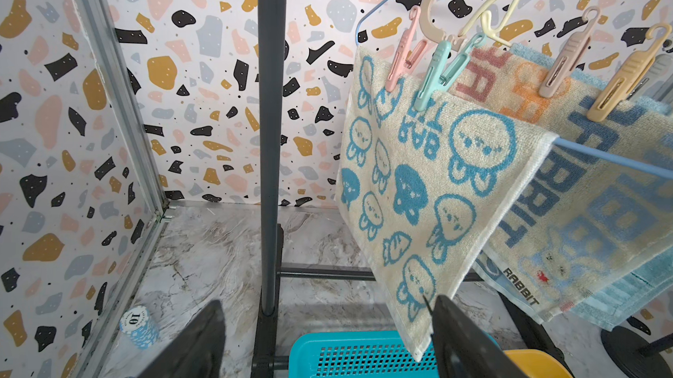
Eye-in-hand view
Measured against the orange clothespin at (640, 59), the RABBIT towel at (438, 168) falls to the left in the image.
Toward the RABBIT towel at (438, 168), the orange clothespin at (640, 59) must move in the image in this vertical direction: down.
